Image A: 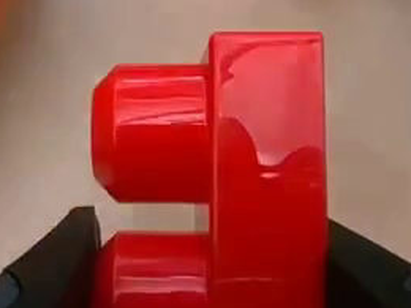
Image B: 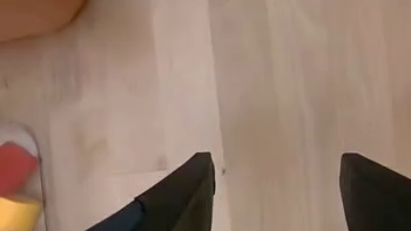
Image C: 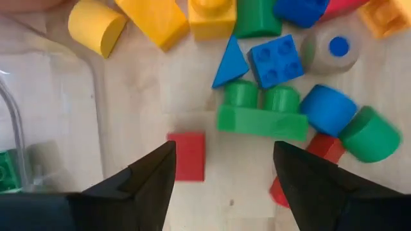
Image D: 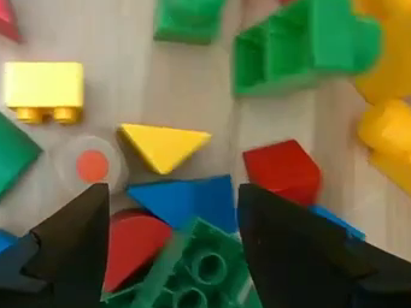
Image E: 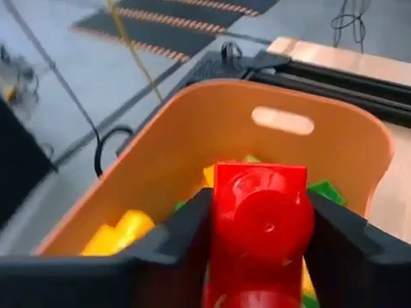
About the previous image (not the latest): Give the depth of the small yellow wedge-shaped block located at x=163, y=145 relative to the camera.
17 centimetres
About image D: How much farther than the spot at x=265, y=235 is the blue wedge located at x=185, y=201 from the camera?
8 centimetres
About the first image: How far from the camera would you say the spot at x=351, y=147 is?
30 centimetres
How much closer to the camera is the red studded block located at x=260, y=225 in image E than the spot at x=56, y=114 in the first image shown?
17 centimetres
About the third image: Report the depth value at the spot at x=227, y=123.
15 centimetres
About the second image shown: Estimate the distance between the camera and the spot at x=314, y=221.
30 centimetres
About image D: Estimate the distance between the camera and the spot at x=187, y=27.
18 centimetres
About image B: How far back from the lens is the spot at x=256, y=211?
30 centimetres
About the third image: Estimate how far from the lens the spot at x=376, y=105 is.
17 centimetres
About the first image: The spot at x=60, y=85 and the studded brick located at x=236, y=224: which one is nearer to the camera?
The studded brick located at x=236, y=224
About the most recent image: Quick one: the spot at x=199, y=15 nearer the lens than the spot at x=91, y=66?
Nope
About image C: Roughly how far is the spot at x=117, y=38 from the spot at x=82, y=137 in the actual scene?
9 centimetres
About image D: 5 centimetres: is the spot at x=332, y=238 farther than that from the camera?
Yep
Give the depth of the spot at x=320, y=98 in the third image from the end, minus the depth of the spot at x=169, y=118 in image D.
-4 centimetres
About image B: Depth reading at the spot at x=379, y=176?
8 centimetres
